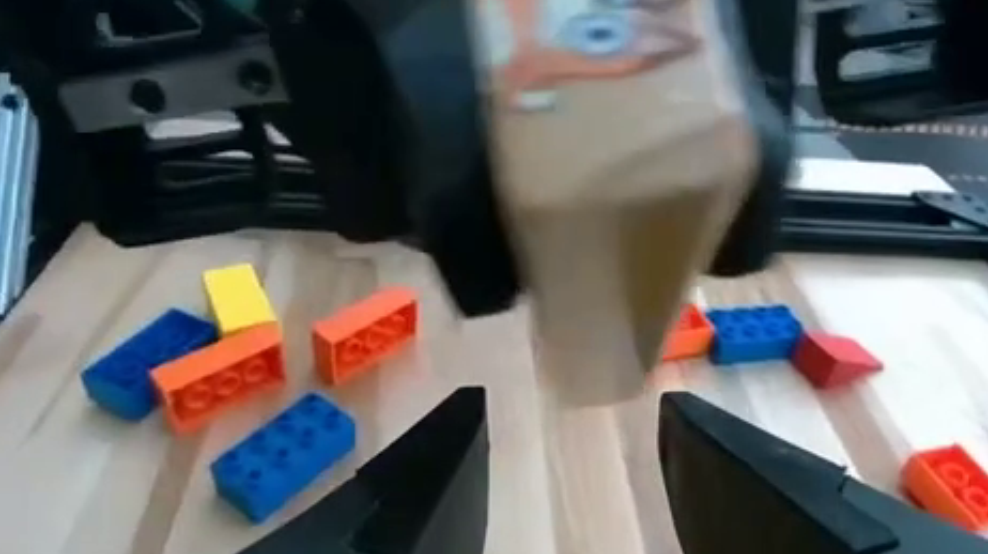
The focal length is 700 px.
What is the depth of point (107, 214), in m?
0.132
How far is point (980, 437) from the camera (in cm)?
41.6
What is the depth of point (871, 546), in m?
0.060
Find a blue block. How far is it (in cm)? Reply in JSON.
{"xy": [298, 445], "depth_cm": 33.8}
